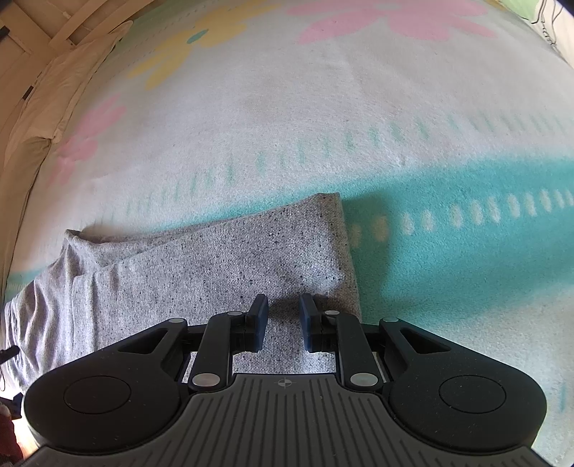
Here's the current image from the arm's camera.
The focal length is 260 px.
<question>The spot at pixel column 454, row 282 or the spot at pixel column 221, row 163, farther from camera?</question>
<answer>spot at pixel column 221, row 163</answer>
<question>How far from the camera would you say the pants at column 229, row 262 is? In inches, please. Roughly is fine. Digits only.</question>
<answer>6</answer>
<question>Estimate the distance that separates the pants at column 229, row 262 and the blanket at column 448, row 247. In inches, please. Roughly is fine. Digits only.</question>
<answer>5</answer>
<question>Say how far the spot at pixel column 454, row 282 is from the spot at pixel column 343, row 47. In inches, please. Roughly is fine. Digits only.</question>
<answer>10</answer>
